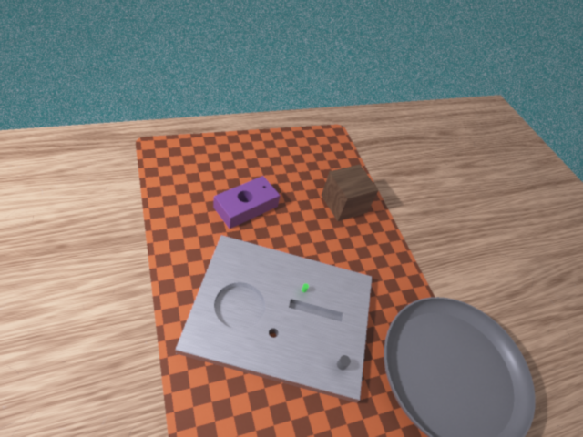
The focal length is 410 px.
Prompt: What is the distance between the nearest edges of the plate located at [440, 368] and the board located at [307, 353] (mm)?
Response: 17 millimetres

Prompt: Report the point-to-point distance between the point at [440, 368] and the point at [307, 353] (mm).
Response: 127 millimetres

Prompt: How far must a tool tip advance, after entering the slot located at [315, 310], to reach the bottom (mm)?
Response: 8 millimetres

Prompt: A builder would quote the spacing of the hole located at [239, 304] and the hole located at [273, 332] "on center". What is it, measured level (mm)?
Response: 40 millimetres

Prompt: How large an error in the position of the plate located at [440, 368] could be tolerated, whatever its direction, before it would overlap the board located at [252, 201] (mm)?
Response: 174 millimetres

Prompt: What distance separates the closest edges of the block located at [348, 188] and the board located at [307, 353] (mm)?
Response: 67 millimetres

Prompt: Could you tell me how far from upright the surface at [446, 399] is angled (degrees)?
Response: 90°

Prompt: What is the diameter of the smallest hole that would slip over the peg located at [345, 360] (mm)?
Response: 9 millimetres

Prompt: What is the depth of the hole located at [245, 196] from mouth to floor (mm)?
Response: 17 millimetres

